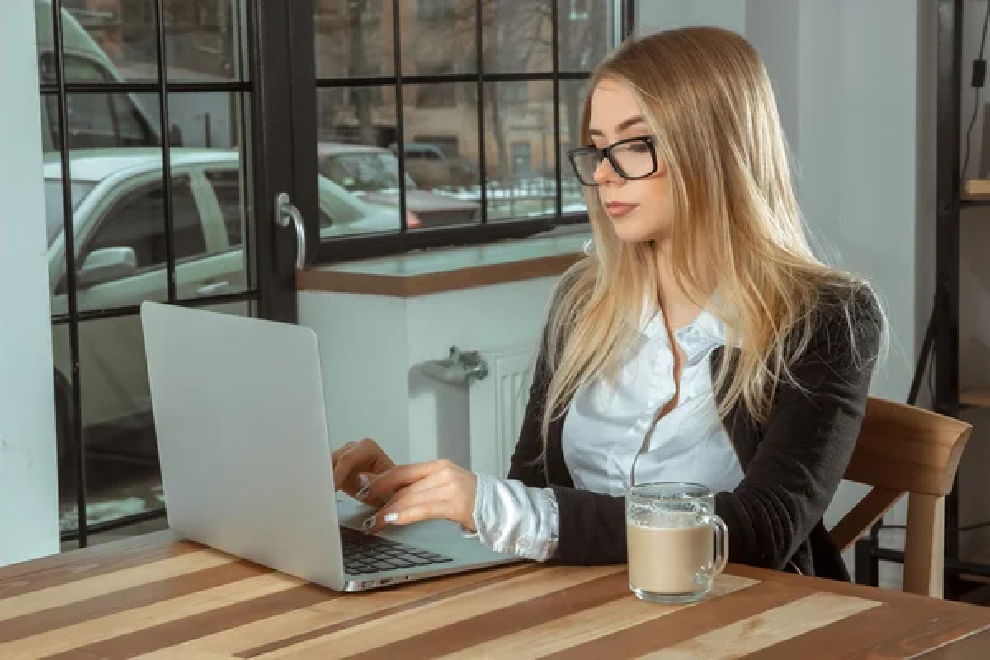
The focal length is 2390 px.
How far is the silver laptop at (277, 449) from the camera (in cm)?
204.5
